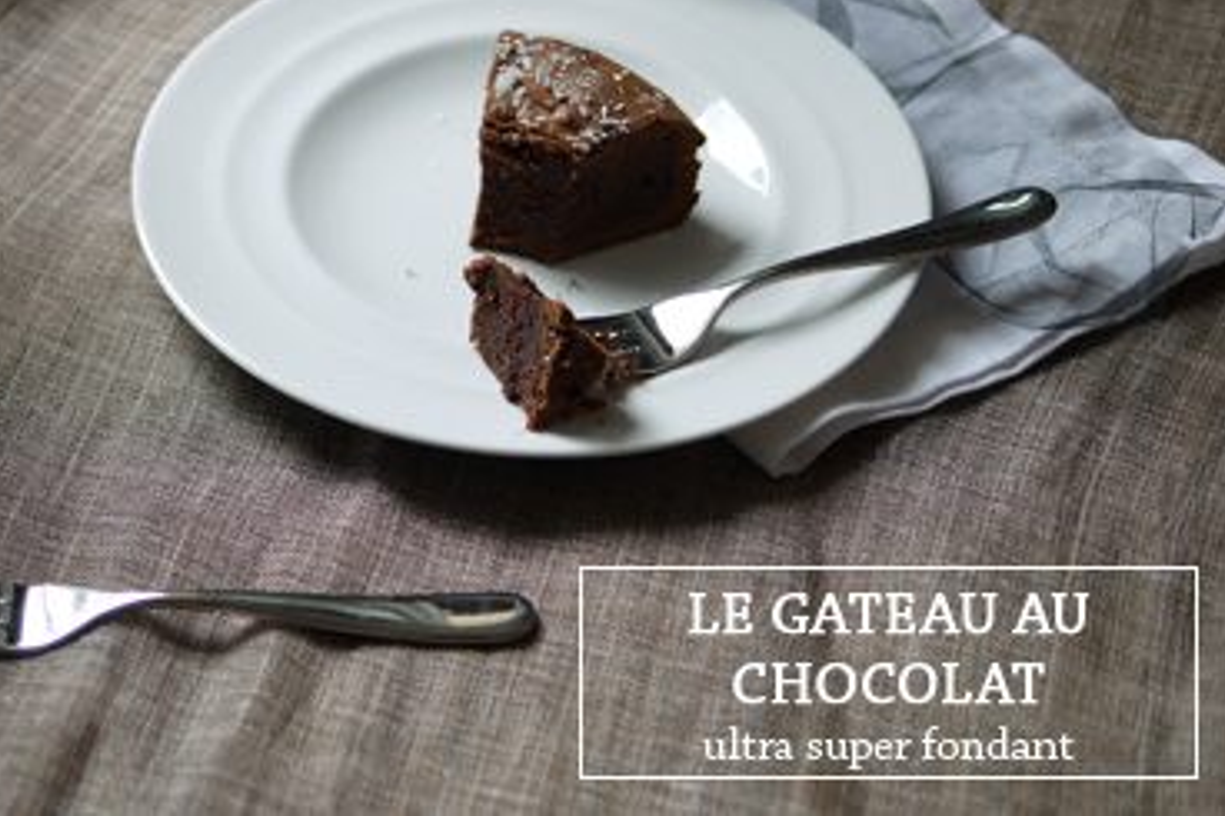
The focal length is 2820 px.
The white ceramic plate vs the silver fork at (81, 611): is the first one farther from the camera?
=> yes
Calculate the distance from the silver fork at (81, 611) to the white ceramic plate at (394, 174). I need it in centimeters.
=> 16.2 cm
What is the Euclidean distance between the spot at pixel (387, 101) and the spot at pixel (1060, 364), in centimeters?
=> 19.0 cm
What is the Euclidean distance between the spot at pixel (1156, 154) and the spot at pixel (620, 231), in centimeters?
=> 14.5 cm
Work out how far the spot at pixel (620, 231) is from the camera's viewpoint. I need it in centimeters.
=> 72.8 cm
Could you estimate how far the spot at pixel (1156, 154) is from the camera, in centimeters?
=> 74.2 cm
